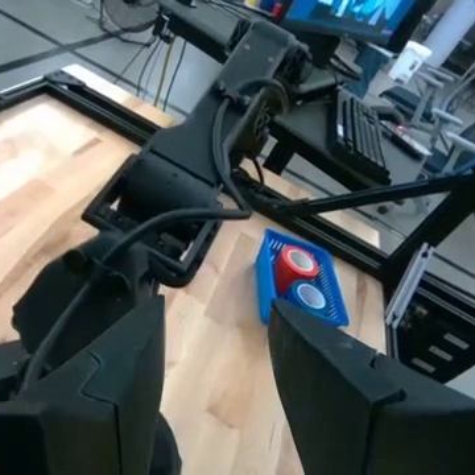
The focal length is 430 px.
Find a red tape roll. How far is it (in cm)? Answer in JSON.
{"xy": [297, 268], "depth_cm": 67.9}
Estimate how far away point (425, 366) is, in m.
0.910
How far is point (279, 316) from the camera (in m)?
0.099
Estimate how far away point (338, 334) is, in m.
0.083
